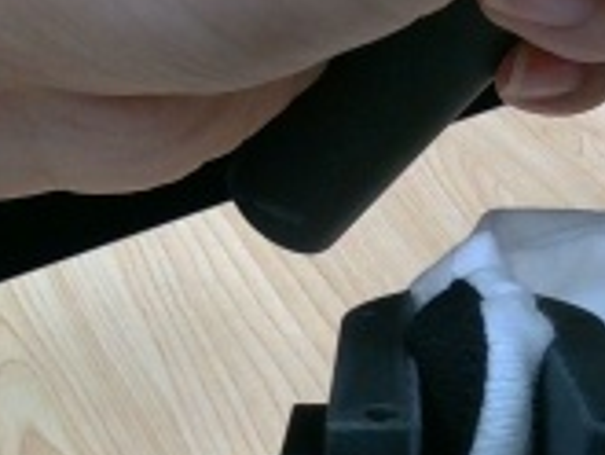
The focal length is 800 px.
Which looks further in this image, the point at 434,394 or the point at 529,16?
the point at 434,394

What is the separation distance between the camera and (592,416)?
0.089 m

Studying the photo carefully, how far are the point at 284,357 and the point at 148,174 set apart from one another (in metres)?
0.242

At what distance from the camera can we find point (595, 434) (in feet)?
0.285

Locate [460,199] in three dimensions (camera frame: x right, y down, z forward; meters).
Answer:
(0.077, -0.013, 0.384)

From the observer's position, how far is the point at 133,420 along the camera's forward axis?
30.2cm

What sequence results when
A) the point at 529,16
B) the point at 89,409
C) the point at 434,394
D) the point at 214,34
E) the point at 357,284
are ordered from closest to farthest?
the point at 214,34 → the point at 529,16 → the point at 434,394 → the point at 89,409 → the point at 357,284

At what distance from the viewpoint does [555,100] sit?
99 millimetres

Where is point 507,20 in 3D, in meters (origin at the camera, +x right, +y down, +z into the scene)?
(0.021, -0.021, 0.082)

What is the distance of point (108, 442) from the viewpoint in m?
0.295

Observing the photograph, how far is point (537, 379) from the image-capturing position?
0.360 ft

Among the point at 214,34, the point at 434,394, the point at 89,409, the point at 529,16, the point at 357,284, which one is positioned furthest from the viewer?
the point at 357,284

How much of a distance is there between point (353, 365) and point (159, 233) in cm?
29.9

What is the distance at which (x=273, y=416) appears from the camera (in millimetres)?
292

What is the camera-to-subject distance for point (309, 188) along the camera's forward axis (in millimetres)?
119

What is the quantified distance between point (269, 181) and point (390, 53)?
0.032m

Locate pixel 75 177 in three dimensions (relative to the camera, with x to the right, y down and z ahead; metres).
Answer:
(-0.021, -0.004, 0.080)

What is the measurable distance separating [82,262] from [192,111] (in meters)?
0.325

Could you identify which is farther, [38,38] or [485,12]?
[485,12]

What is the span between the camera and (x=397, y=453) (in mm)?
91

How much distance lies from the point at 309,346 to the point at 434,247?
0.079m

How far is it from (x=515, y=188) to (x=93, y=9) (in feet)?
1.138
